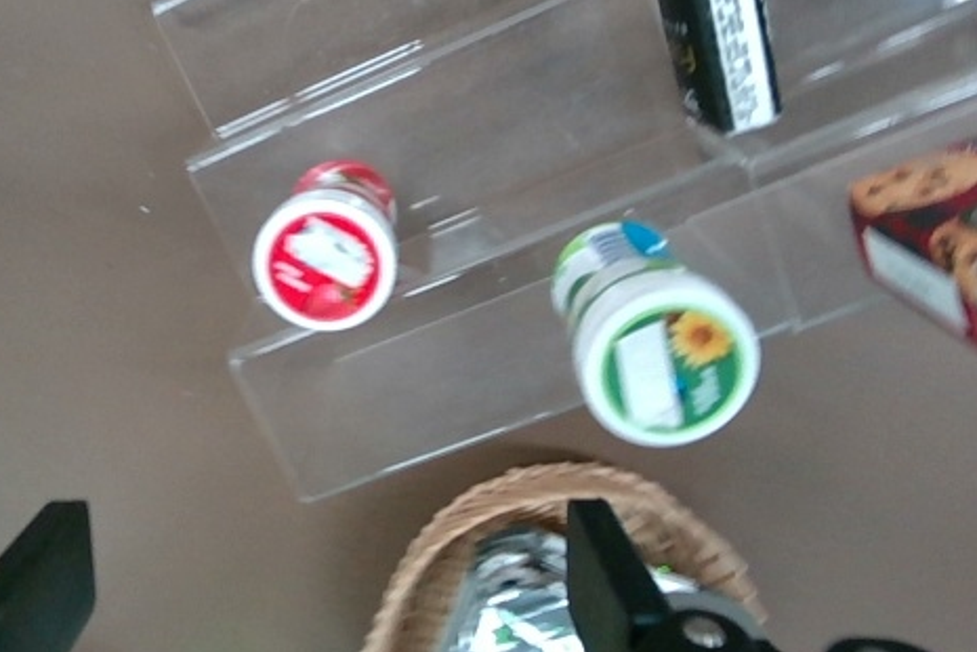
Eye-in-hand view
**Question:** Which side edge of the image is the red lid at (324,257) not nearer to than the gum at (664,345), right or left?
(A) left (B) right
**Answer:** (B)

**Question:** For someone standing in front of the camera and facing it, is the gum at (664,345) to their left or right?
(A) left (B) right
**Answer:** (A)

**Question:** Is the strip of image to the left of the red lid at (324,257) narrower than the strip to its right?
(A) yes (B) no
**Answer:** (A)

